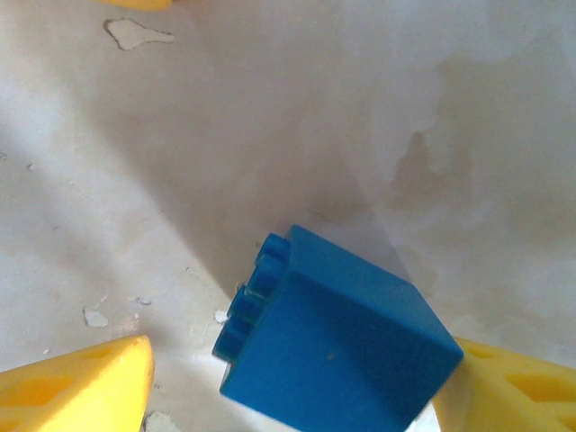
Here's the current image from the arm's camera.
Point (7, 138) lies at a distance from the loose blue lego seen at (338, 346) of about 9.8 centimetres.
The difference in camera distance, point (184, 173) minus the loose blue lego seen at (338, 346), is 2.5 centimetres.
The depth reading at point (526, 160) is 8.9 centimetres.
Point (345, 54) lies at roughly 8.4 centimetres from the camera.
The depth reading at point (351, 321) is 6.6 centimetres.
